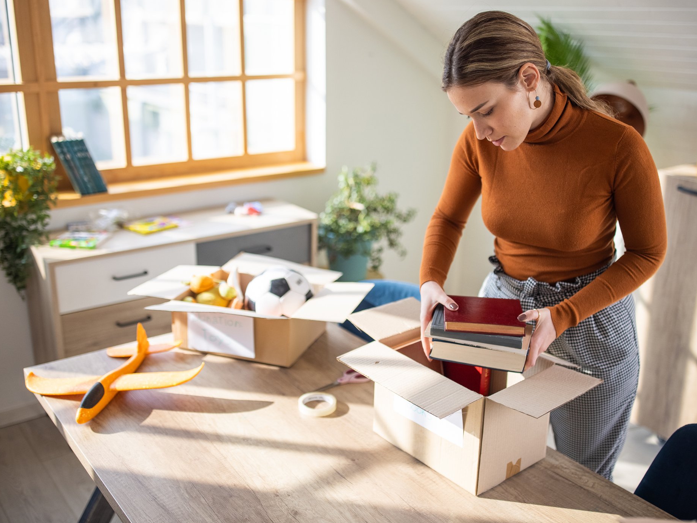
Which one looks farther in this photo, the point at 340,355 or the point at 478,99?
the point at 340,355

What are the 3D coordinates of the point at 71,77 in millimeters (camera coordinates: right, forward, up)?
(-1204, 2941, 799)

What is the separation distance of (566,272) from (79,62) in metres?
2.40

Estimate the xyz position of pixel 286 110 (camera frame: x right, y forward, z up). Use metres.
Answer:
(-0.34, 3.69, 0.83)

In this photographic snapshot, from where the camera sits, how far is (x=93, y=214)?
2.94 m

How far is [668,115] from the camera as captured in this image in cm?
298

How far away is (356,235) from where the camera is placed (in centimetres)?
335

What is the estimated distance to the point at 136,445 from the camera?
1425 millimetres

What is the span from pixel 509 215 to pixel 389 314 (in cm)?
38

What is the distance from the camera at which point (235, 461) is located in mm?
1378

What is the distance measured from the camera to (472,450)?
1.27 meters

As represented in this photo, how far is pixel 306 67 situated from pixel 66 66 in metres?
1.21

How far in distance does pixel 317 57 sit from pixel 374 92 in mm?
387

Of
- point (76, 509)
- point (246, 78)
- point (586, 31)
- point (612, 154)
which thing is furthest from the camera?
point (246, 78)

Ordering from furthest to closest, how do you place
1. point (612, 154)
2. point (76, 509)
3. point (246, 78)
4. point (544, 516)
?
point (246, 78) → point (76, 509) → point (612, 154) → point (544, 516)

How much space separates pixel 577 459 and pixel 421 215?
8.37 ft

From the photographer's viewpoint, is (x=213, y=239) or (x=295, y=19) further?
(x=295, y=19)

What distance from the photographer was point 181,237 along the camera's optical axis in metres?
2.82

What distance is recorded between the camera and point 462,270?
4.31m

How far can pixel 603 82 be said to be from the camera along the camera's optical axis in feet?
10.3

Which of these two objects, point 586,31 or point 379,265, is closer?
point 586,31

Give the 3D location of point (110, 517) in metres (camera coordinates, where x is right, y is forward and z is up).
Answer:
(-0.64, 1.82, -0.69)

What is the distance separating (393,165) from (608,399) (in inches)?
97.4
